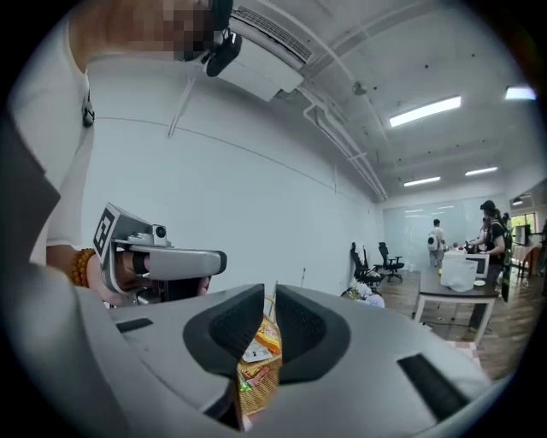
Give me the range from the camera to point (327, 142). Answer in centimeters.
225.8 centimeters
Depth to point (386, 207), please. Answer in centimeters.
353.7 centimeters
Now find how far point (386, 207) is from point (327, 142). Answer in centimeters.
328.2 centimeters
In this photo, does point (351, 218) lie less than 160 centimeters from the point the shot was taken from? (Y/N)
N
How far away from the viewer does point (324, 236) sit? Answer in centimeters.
188.1 centimeters
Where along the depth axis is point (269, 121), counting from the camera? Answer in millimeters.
1483 millimeters
